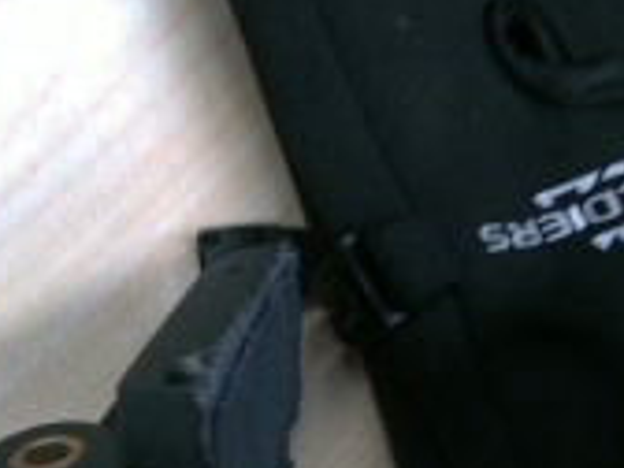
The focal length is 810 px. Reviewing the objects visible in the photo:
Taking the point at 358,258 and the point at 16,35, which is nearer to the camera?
the point at 358,258

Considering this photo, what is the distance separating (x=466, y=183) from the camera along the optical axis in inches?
4.16

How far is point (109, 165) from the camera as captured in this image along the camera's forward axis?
12.1cm

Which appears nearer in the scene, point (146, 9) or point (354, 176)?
point (354, 176)

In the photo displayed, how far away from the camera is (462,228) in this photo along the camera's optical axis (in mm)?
102

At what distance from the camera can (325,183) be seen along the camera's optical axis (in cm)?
10.4

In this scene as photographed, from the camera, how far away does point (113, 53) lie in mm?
126

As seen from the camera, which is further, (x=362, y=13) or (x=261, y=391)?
(x=362, y=13)

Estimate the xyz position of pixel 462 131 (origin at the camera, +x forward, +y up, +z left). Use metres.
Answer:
(0.110, 0.014, -0.021)

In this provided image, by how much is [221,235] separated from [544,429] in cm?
5.4

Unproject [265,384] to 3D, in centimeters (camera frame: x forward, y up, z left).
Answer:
(8.3, -1.5, 0.4)

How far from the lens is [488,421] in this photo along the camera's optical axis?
0.314ft

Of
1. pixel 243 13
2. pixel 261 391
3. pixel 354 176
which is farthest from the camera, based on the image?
pixel 243 13

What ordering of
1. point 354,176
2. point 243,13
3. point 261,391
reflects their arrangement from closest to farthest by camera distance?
point 261,391, point 354,176, point 243,13

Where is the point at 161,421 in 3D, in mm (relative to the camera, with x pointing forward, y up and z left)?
(67, -15, 12)

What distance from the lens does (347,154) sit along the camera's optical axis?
10.5cm

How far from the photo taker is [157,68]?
0.417 ft

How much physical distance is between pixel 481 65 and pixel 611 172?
2.5 cm

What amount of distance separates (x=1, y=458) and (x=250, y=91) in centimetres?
7.8

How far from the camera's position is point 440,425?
0.323ft

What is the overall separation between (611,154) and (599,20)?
0.030m

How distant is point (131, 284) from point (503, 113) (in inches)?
2.25
